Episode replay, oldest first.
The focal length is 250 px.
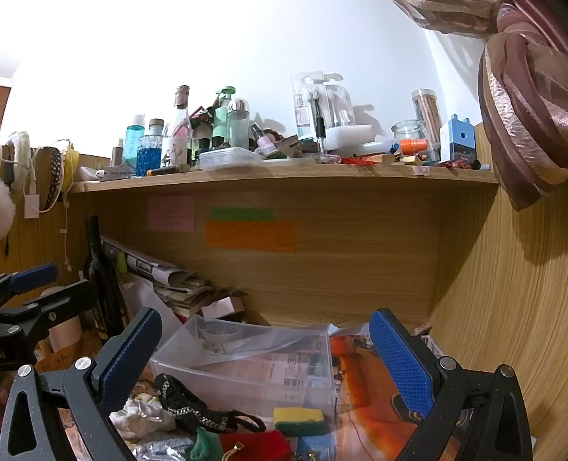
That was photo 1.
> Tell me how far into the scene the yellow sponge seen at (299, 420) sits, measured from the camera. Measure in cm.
Somewhere near 23.8 centimetres.
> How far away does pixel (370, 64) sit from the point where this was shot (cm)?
Pixel (370, 64) sits about 46.6 centimetres away.
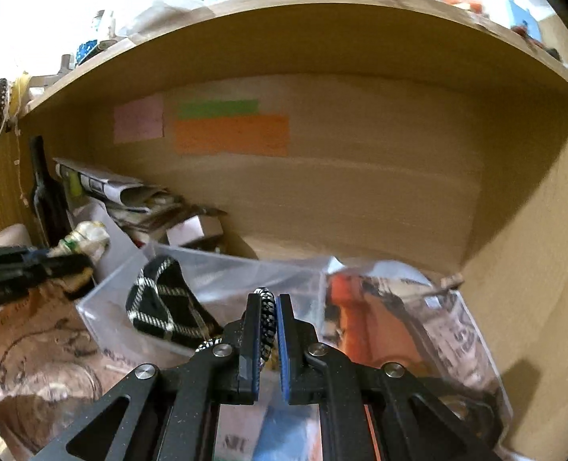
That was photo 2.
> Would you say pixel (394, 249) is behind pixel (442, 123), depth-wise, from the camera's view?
Yes
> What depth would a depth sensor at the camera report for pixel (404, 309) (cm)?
Roughly 34.9 centimetres.
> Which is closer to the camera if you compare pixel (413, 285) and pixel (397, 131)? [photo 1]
Pixel (397, 131) sits closer.
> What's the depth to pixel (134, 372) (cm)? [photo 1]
About 6.9 centimetres.
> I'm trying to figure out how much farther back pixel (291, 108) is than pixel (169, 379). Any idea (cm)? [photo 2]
Around 27.6 centimetres deeper.
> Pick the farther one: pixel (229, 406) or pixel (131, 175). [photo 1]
Pixel (131, 175), it's more distant.
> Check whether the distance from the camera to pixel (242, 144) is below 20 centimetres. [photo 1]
No
